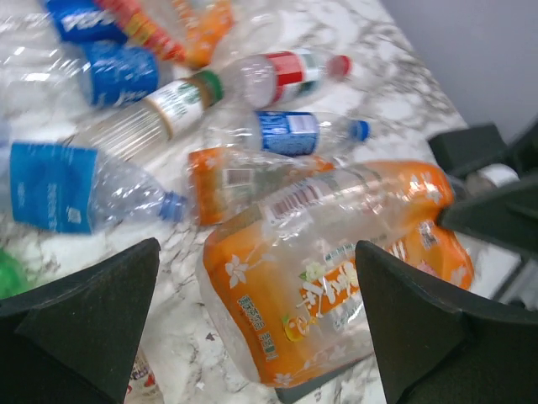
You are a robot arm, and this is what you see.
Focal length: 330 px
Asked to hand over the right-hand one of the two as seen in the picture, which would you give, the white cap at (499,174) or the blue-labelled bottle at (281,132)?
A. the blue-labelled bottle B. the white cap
B
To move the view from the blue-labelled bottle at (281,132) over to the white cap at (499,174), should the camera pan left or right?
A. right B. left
A
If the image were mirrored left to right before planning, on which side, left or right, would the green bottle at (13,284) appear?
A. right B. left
A
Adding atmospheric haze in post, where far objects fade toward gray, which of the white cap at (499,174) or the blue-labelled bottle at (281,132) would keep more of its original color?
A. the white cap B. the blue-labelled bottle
A
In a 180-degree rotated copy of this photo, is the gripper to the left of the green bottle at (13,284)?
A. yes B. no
A
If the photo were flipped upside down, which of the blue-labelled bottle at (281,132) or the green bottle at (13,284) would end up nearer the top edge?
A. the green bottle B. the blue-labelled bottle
A
